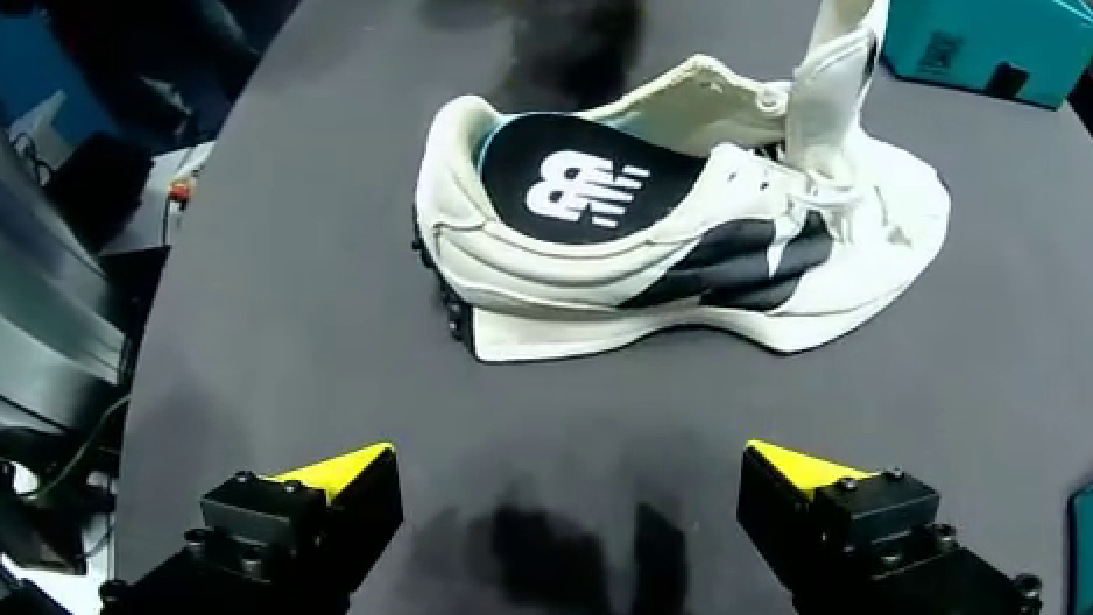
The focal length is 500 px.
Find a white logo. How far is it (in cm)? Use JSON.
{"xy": [576, 187], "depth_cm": 20.3}
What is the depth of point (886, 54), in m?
0.350
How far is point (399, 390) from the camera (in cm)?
23.7
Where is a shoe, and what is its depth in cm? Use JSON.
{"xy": [593, 229], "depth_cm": 19.8}
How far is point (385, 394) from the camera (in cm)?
23.6
